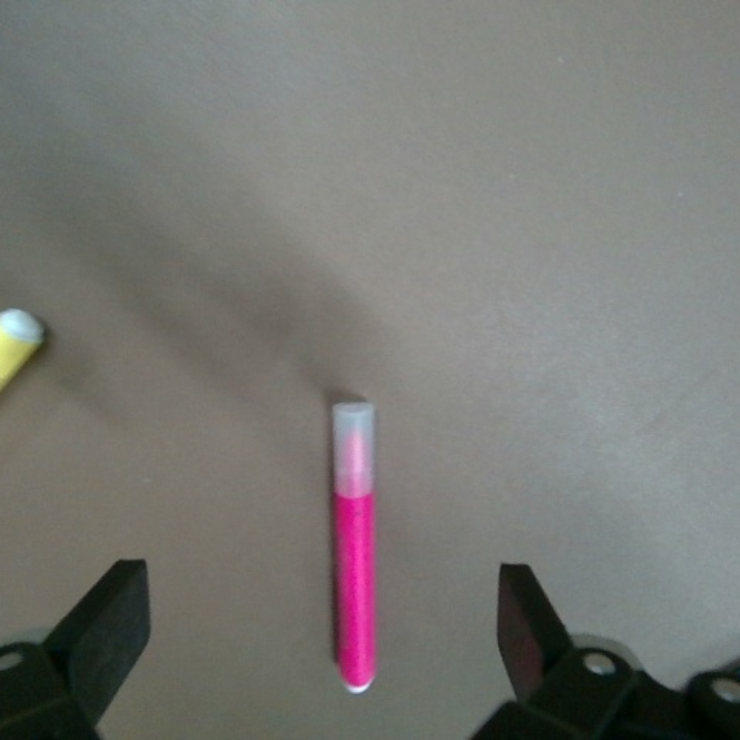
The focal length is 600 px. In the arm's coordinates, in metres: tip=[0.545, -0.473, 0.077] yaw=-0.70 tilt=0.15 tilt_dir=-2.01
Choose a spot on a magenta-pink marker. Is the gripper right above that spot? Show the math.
Magenta-pink marker: at (356, 565)
Spot straight below the gripper: (328, 487)
Gap right in the picture: about 0.011 m
Gap up in the picture: about -0.033 m
Picture right, in the arm's axes = (cos(yaw), sin(yaw)) = (cos(-0.70), sin(-0.70)) = (0.765, -0.644)
Picture up, in the arm's axes = (-sin(yaw), cos(yaw)) = (0.644, 0.765)
Move = gap right * picture right + gap up * picture up = 0.011 * (0.765, -0.644) + (-0.033) * (0.644, 0.765) = (-0.013, -0.032) m
Goal = tip + move = (0.545, -0.473) + (-0.013, -0.032) = (0.532, -0.505) m
Distance to move = sqrt((-0.013)^2 + (-0.032)^2) = 0.035 m
Lined up (within 0.02 m)? 0.035 >= 0.02, so no
